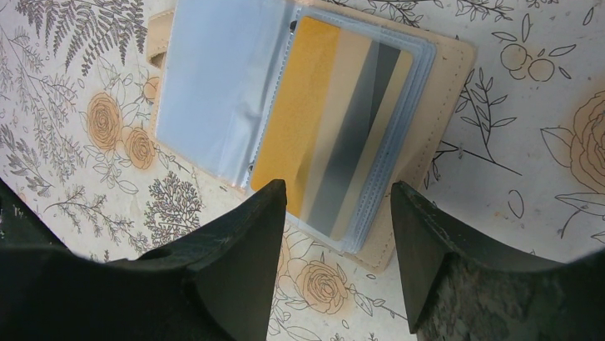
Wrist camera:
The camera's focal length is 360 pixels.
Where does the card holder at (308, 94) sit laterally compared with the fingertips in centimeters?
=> 1.3 cm left
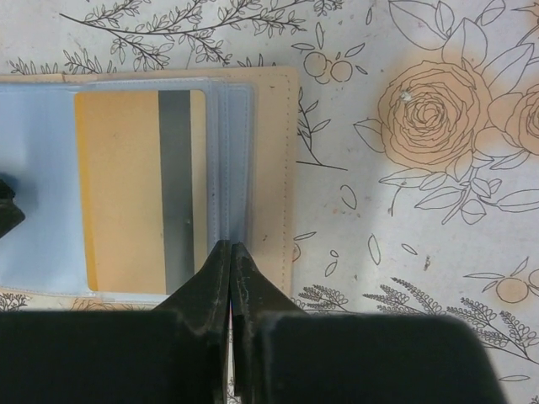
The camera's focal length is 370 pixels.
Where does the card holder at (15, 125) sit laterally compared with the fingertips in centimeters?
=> 9.7 cm left
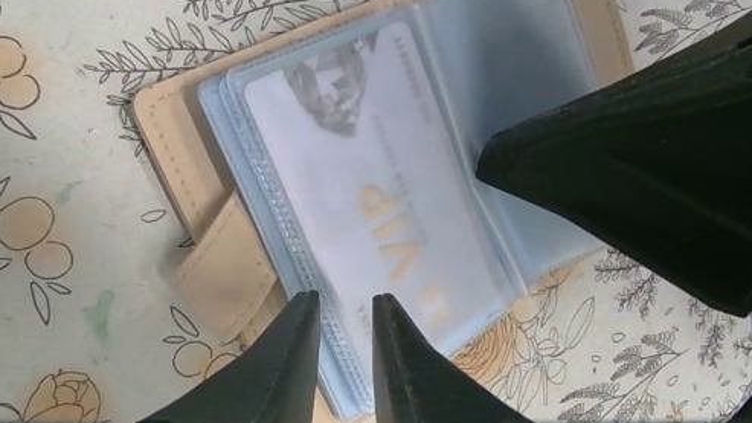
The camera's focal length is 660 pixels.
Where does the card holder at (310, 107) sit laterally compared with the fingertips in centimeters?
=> 0.9 cm left
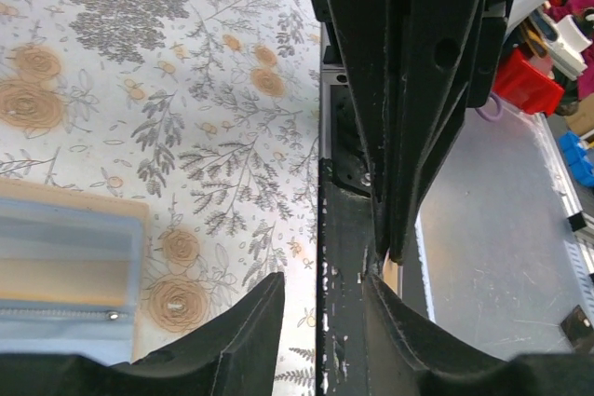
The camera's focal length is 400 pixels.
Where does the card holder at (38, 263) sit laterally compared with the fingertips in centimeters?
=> 16.6 cm left
